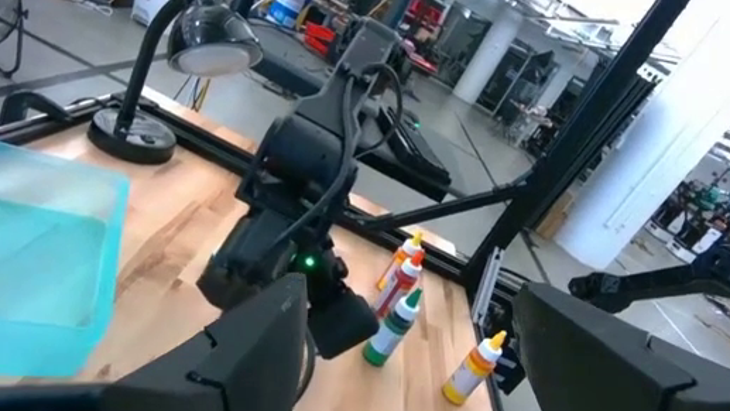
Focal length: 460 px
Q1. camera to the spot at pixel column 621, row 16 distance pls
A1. The spot at pixel column 621, row 16 sits about 437.4 cm away.

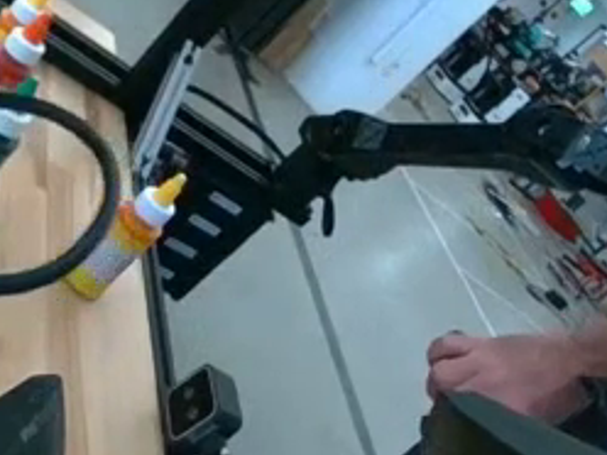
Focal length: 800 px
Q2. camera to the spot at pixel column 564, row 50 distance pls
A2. The spot at pixel column 564, row 50 sits about 499.0 cm away.

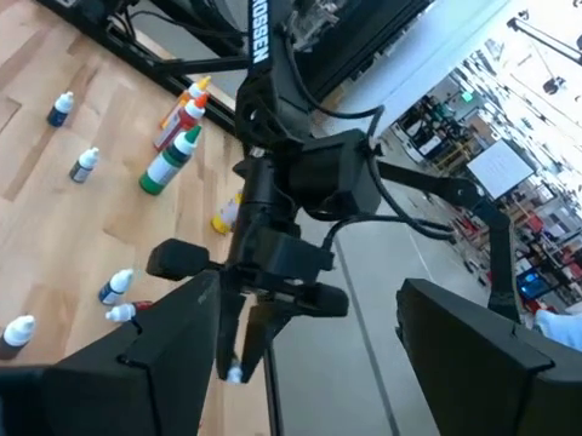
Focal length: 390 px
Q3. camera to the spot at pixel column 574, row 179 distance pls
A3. The spot at pixel column 574, row 179 sits about 425.5 cm away.

